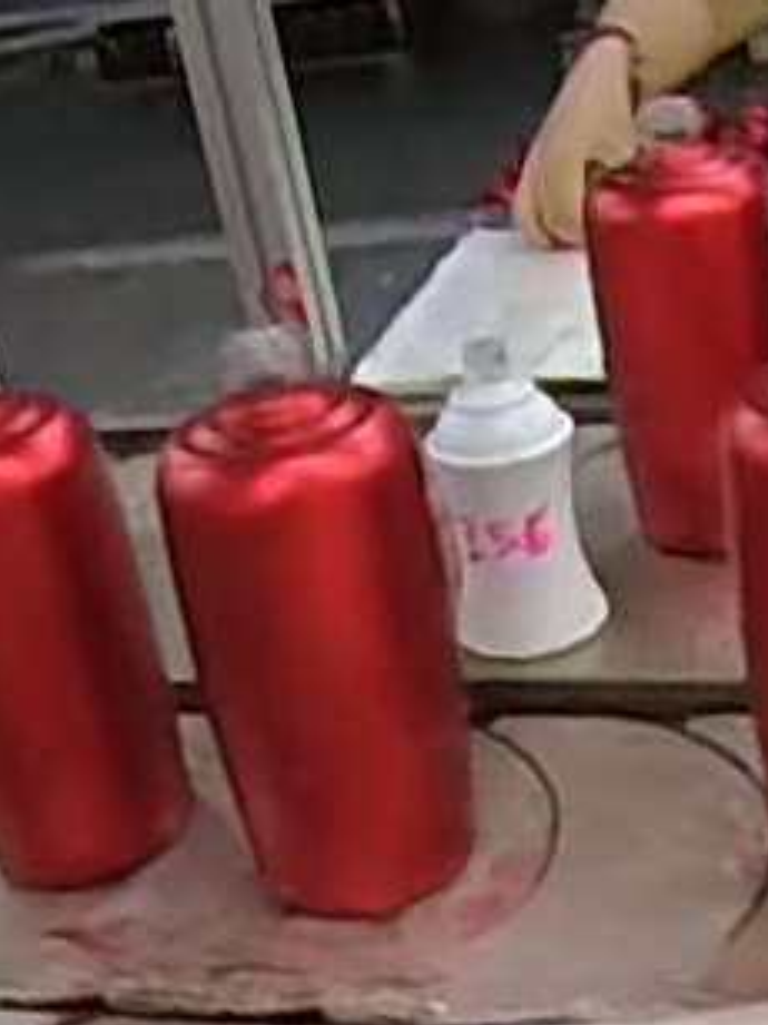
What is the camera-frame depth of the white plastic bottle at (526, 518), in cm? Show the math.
Edge pixels: (481, 337), (539, 658)
Physical span parallel to the image plane ≈ 12.5 cm
Apparent span = √((539 - 481)² + (658 - 337)²) = 326 px
Focal length ≈ 1940 px
Depth = focal length × physical span / apparent span = 1940 × 12.5 / 326 = 74.4 cm
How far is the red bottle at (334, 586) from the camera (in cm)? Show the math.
Edge pixels: (255, 328), (384, 917)
Physical span parallel to the image plane ≈ 19.7 cm
Apparent span = √((384 - 255)² + (917 - 328)²) = 603 px
Depth = focal length × physical span / apparent span = 1940 × 19.7 / 603 = 63.4 cm
